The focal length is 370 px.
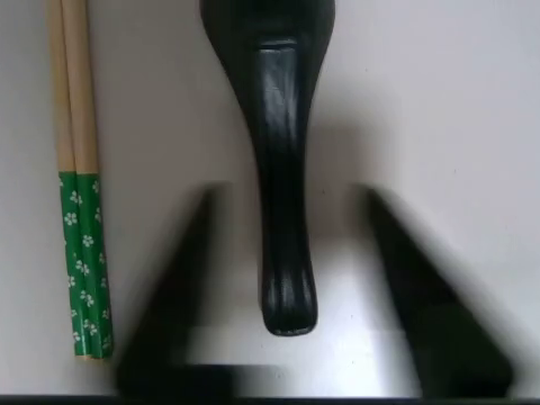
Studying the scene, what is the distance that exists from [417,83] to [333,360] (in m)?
0.115

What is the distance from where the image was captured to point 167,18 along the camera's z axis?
130mm

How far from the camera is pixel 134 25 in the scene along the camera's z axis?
0.424 feet

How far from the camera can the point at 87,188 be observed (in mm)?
133

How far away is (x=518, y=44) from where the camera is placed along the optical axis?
0.132 meters

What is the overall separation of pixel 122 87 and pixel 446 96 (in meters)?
0.119

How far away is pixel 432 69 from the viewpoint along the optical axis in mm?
134

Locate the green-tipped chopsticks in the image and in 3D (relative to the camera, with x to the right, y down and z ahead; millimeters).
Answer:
(74, 169), at (-71, -12, 132)

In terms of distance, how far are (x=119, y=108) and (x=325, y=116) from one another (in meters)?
0.076

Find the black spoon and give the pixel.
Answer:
[282,134]

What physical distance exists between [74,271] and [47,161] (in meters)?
0.044

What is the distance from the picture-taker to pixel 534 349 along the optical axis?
15.6 centimetres

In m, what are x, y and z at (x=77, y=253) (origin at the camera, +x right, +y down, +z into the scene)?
(-0.072, 0.019, 0.135)

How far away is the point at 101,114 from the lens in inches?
5.30

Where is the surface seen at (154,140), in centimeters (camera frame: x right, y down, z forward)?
(-4.3, -2.4, 13.8)

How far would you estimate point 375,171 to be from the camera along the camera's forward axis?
141 millimetres
